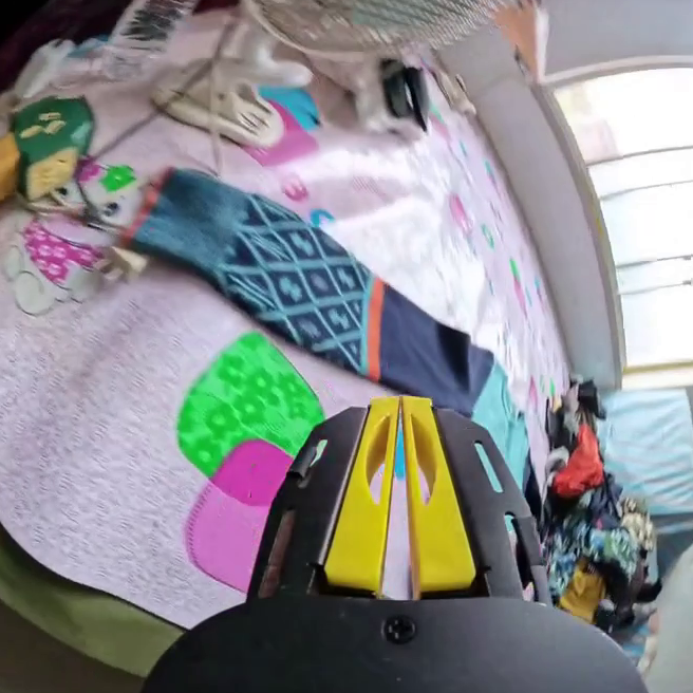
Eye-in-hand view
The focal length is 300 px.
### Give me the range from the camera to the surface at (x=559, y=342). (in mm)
Relative to the camera, the surface at (x=559, y=342) sits at a depth of 1694mm.

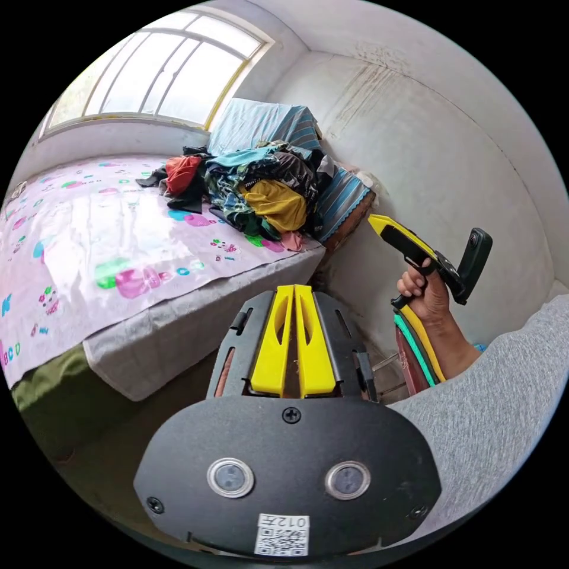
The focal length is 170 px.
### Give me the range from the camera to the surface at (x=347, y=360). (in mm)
Relative to the camera, the surface at (x=347, y=360) sits at a depth of 71mm.

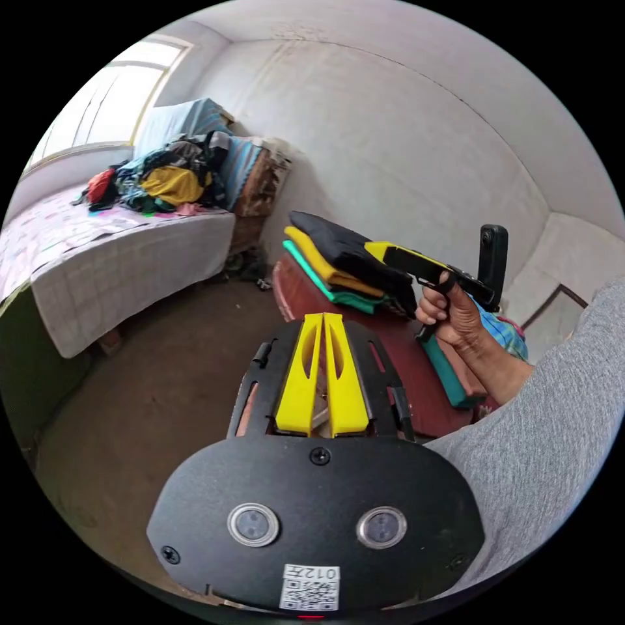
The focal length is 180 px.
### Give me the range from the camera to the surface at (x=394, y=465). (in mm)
Relative to the camera, the surface at (x=394, y=465) sits at a depth of 43mm.

